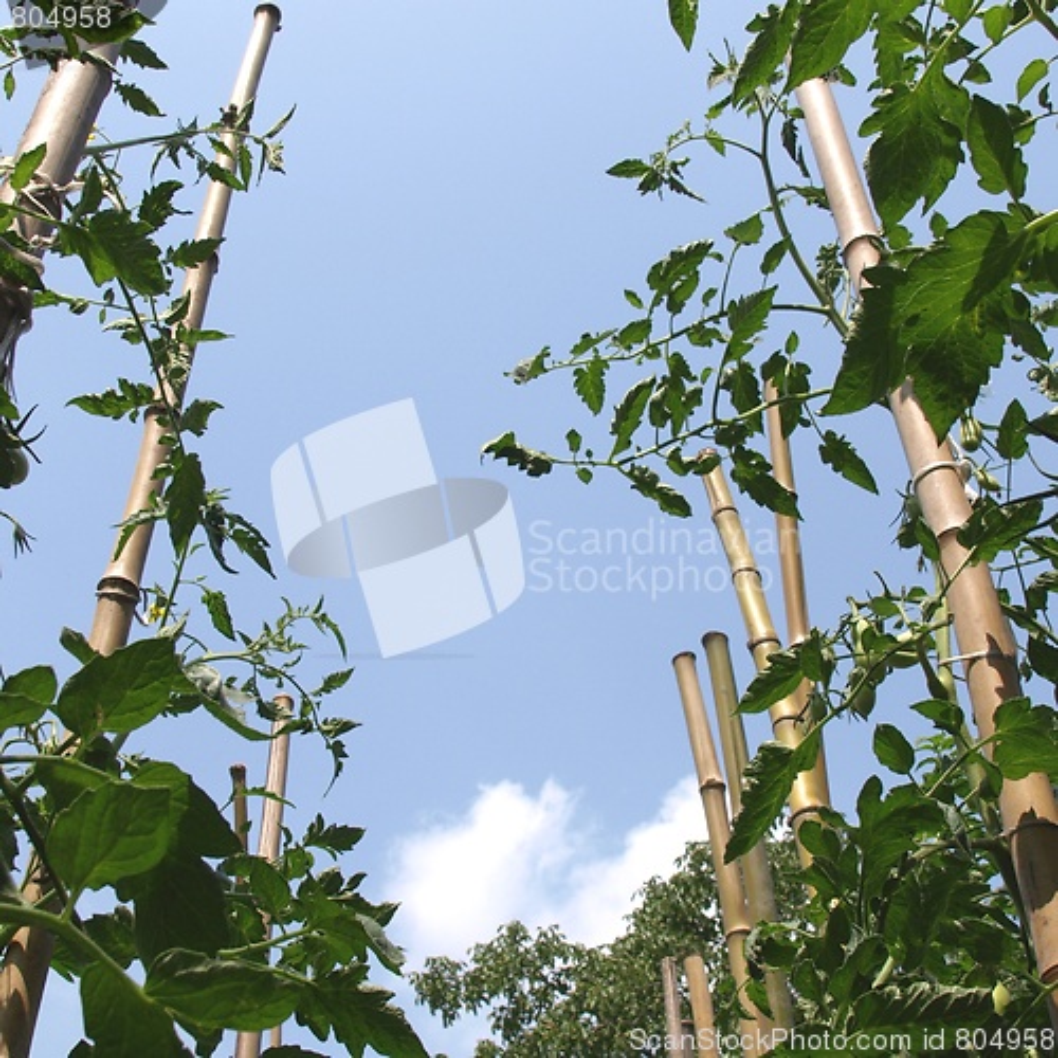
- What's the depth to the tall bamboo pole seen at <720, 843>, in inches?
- 81.9in.
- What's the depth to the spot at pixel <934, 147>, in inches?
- 43.5in.
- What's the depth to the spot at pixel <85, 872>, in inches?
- 34.6in.
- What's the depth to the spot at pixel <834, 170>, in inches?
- 53.5in.
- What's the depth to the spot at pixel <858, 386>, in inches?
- 41.5in.
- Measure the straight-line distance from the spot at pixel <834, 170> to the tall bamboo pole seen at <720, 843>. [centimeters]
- 94.7cm.
